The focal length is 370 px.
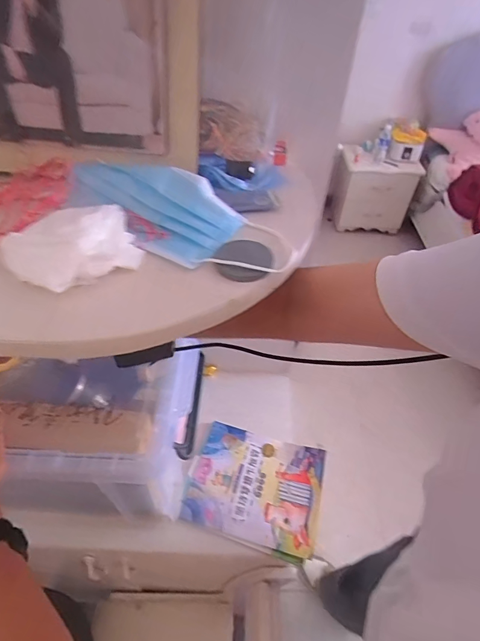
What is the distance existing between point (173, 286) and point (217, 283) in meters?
0.033

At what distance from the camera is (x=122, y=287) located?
0.268 metres

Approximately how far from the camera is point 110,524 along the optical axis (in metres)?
0.566

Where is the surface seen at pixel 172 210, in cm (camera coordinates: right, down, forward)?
(-5.9, -9.5, 32.0)

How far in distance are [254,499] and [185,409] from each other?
0.750 ft

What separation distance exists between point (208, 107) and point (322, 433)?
1239 millimetres

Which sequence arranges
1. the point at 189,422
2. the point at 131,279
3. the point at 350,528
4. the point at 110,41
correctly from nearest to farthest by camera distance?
the point at 131,279 → the point at 110,41 → the point at 189,422 → the point at 350,528

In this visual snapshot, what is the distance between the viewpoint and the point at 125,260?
278mm

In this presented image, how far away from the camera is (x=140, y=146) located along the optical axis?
348 mm

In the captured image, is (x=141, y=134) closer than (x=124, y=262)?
No

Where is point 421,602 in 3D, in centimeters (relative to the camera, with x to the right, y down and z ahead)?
(11.4, 17.7, 23.2)

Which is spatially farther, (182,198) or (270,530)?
(270,530)

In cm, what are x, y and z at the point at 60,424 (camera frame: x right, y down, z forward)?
(-21.5, 12.4, 44.1)

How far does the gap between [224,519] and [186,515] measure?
6.0cm

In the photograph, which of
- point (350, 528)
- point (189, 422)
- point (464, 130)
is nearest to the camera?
point (189, 422)

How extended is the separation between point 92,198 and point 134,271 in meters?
0.109

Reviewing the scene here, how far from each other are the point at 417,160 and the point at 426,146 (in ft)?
0.276

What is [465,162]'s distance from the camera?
6.409 feet

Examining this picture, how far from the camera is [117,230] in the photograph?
30.2cm

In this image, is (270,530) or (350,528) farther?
(350,528)

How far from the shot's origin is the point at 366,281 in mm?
300

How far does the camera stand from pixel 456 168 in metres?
1.958

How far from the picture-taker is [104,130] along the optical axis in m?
0.346
